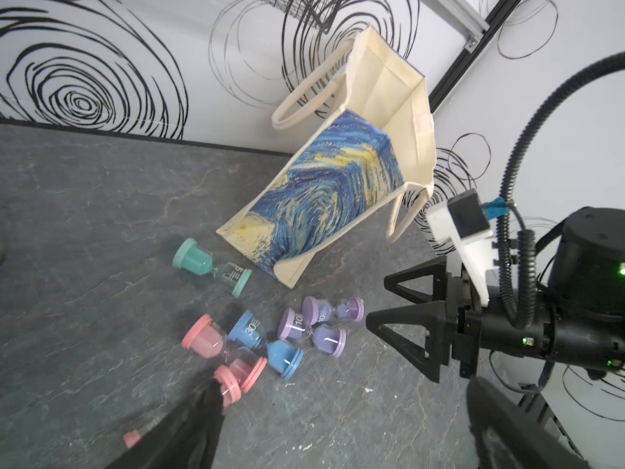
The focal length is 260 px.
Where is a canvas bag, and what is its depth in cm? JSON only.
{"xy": [375, 88], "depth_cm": 53.4}
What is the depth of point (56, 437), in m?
0.245
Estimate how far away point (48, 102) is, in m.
0.409
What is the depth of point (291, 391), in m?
0.371
